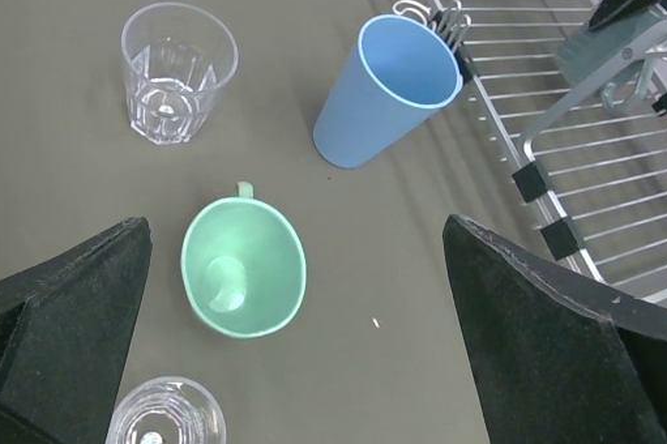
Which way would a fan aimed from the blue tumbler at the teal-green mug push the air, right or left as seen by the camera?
left
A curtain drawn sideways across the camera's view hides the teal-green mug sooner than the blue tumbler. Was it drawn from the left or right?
left
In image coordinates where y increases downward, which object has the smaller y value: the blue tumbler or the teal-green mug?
the blue tumbler
